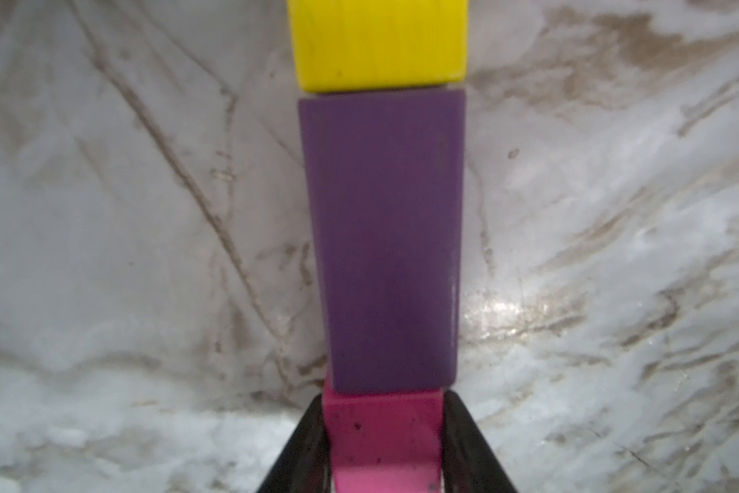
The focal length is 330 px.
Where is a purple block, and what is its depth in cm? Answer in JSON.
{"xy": [383, 243], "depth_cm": 6.3}
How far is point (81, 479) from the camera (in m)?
0.102
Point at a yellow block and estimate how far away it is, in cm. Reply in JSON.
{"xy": [372, 0], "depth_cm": 5.1}
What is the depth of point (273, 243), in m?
0.079
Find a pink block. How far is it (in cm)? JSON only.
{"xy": [381, 429], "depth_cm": 7.9}
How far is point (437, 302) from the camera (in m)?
0.067
